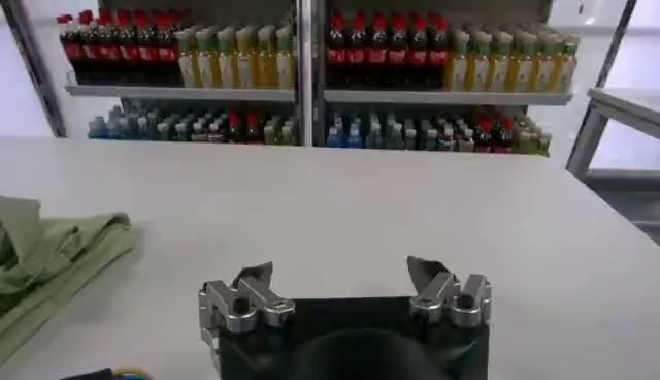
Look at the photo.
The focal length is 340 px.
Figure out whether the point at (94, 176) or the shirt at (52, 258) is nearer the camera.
the shirt at (52, 258)
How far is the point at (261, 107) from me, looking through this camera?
about 1469 millimetres
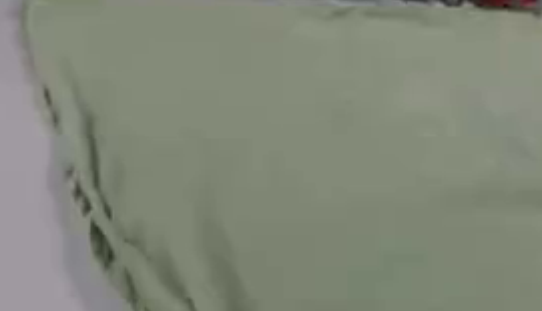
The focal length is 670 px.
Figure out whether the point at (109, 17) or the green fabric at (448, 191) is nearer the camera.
the green fabric at (448, 191)
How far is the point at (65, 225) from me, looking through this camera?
about 288 millimetres
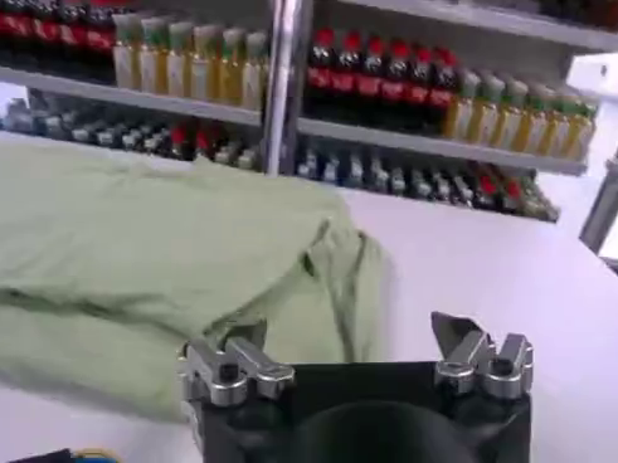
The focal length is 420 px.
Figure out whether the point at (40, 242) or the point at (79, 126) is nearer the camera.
the point at (40, 242)
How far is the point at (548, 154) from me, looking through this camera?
about 1199 millimetres
